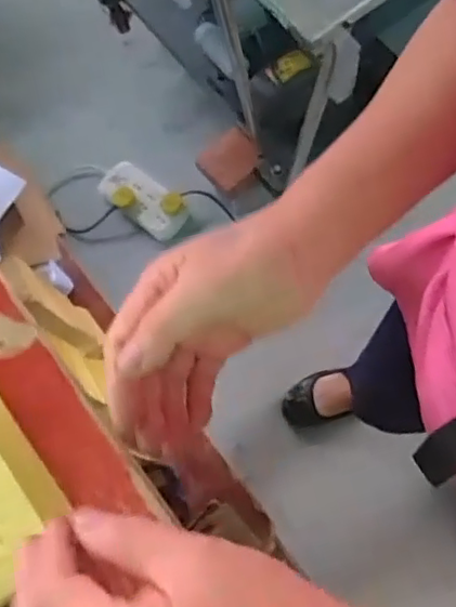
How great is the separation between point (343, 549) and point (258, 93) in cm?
81.6

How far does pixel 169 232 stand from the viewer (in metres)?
1.401

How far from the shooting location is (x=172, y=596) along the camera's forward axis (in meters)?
0.269

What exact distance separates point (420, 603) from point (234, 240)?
1.004 m

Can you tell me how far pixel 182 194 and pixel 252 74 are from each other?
363 mm

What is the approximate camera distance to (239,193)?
1267mm

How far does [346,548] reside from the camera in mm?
1179

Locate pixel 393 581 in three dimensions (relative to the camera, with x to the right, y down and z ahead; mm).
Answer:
(285, 473, 1145)

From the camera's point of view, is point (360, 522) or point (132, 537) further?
point (360, 522)

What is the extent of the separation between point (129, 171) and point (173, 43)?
0.976 feet

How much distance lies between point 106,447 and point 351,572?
83.2 centimetres

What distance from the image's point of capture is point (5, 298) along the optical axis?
481 millimetres

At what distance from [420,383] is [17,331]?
31.0 cm

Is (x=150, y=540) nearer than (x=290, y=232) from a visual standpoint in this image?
Yes

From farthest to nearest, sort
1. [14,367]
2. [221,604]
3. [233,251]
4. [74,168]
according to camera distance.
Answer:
[74,168] → [14,367] → [233,251] → [221,604]

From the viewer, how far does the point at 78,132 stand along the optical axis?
4.749ft

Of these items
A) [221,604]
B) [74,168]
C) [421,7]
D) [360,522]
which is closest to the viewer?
[221,604]

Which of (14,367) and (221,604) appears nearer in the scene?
(221,604)

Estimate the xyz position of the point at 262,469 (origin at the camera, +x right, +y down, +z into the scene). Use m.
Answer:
(0.066, 0.304, 1.233)

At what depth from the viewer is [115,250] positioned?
1.423 meters

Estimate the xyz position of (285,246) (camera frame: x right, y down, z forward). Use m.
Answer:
(0.030, -0.030, 0.336)

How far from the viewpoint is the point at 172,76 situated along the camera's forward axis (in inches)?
59.30

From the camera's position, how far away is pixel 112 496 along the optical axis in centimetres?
44.3
